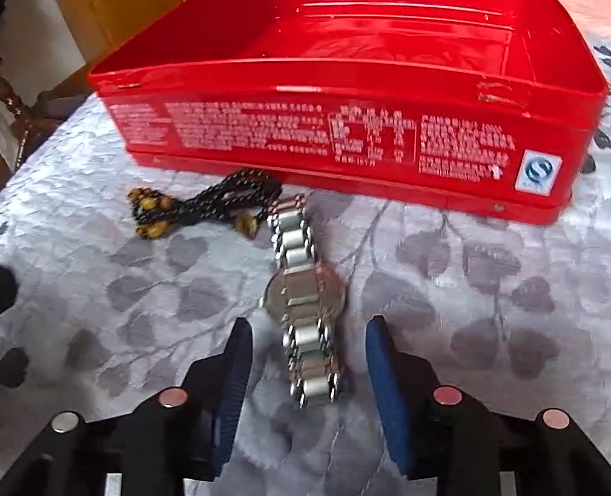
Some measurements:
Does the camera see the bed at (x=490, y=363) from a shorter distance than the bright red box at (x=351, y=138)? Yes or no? Yes
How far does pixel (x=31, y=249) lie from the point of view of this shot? ~192 millimetres
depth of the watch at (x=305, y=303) ~131 millimetres
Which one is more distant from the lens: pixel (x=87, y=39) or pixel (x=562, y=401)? Pixel (x=87, y=39)
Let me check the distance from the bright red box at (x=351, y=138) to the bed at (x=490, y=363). ~99 millimetres
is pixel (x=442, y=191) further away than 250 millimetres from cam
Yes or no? No
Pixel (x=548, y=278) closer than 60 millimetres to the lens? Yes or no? No
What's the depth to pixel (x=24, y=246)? ~196 millimetres
